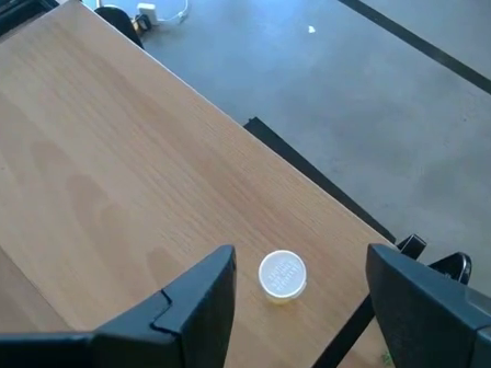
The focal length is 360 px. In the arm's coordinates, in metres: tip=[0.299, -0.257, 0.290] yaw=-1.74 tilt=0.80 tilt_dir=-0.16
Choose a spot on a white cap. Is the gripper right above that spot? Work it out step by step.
White cap: at (282, 267)
Spot straight below the gripper: (288, 318)
Gap right in the picture: about -0.006 m
Gap up in the picture: about 0.019 m
Picture right, in the arm's axes = (cos(yaw), sin(yaw)) = (cos(-1.74), sin(-1.74)) = (-0.168, -0.986)
Picture up, in the arm's axes = (-sin(yaw), cos(yaw)) = (0.986, -0.168)
Move = gap right * picture right + gap up * picture up = -0.006 * (-0.168, -0.986) + 0.019 * (0.986, -0.168) = (0.020, 0.003) m
Target = tip + move = (0.299, -0.257) + (0.020, 0.003) = (0.319, -0.254) m
Distance to move = sqrt(0.020^2 + 0.003^2) = 0.02022 m
Lined up (within 0.02 m)? 0.02022 >= 0.02, so no
